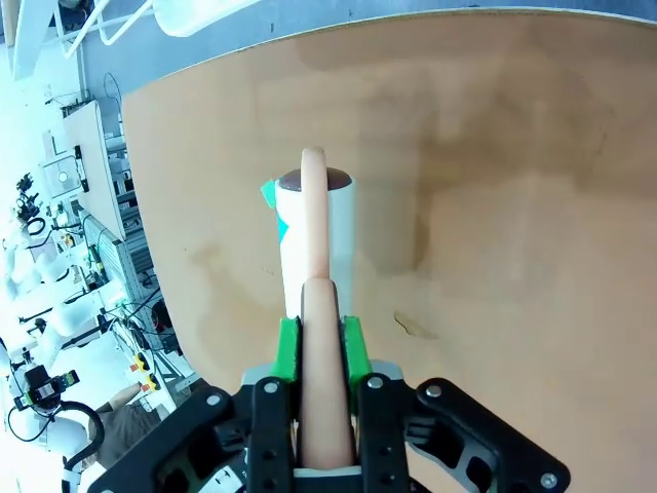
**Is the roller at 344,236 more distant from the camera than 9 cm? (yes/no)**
Yes

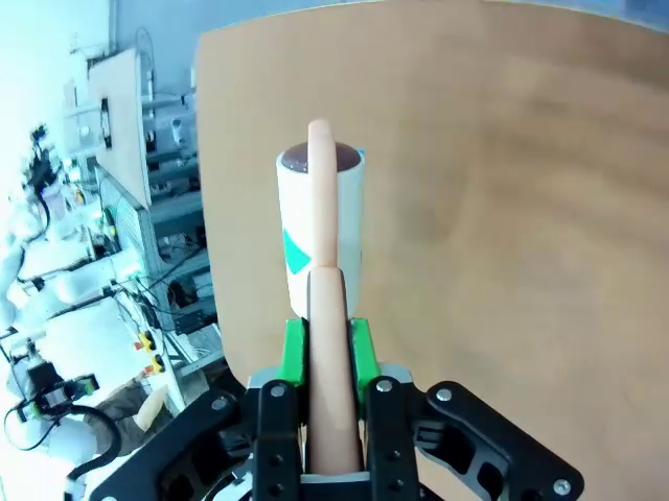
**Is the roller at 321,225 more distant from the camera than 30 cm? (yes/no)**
No

